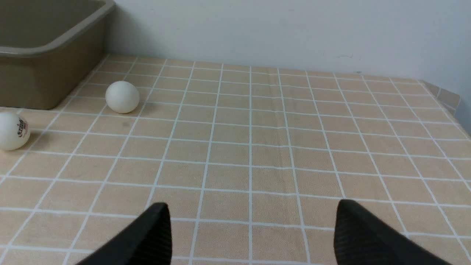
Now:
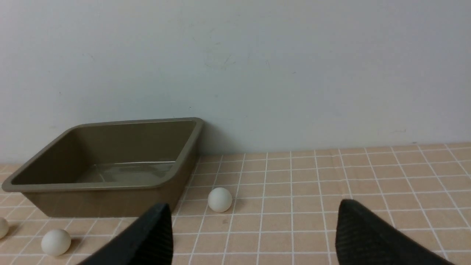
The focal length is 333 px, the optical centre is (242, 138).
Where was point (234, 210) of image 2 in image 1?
[140, 114]
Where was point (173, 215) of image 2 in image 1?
[56, 110]
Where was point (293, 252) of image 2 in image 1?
[208, 163]
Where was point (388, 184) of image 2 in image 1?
[326, 107]
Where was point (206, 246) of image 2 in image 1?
[94, 148]
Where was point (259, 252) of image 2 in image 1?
[164, 159]
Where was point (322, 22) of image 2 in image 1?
out of view
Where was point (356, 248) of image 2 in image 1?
on the gripper
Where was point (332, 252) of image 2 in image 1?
[255, 166]
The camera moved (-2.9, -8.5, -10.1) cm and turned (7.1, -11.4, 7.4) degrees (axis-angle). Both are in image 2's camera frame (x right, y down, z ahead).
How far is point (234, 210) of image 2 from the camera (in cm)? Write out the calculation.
Same point in image 1: (140, 114)
Lens distortion: small
Without the rotation = (140, 114) rotated by (-7.1, 11.4, -7.4) degrees = (210, 164)
Disparity in y = 164 - 210 = -46 px
Pixels from centre = 164 - 138 = 26 px
Depth = (focal length * move down - pixels from centre * move ahead) / disparity = (333 * (-8.5) - 26 * (-10.1)) / (-46) = (-2830.5 - (-262.6)) / (-46) = -2567.9 / (-46) = 55.8 cm
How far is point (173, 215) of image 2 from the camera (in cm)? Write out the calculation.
Same point in image 1: (56, 110)
Lens distortion: small
Without the rotation = (56, 110) rotated by (-7.1, 11.4, -7.4) degrees = (136, 170)
Disparity in y = 170 - 215 = -45 px
Pixels from centre = 170 - 138 = 32 px
Depth = (focal length * move down - pixels from centre * move ahead) / disparity = (333 * (-8.5) - 32 * (-10.1)) / (-45) = (-2830.5 - (-323.2)) / (-45) = -2507.3 / (-45) = 55.7 cm
